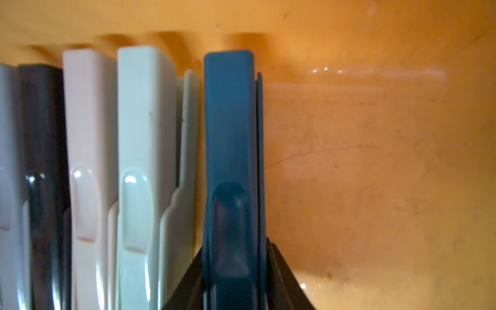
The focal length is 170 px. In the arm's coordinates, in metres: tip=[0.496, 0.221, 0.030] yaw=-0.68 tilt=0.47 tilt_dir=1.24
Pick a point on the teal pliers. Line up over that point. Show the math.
Teal pliers: at (229, 133)
Spot straight below the gripper: (243, 253)
Gap right in the image ≈ -0.003 m
Gap up in the image ≈ 0.059 m
Image right, in the arm's axes = (cos(yaw), sin(yaw)) = (cos(-0.68), sin(-0.68)) = (0.778, -0.629)
Image up, in the arm's axes = (-sin(yaw), cos(yaw)) = (0.629, 0.778)
Move = gap right * image right + gap up * image up = -0.003 * (0.778, -0.629) + 0.059 * (0.629, 0.778) = (0.035, 0.048) m
Target = tip + move = (0.496, 0.221) + (0.035, 0.048) = (0.531, 0.269) m
Length of the move = sqrt(0.035^2 + 0.048^2) = 0.059 m
Lined up to begin with (within 0.02 m)? 0.059 >= 0.02, so no
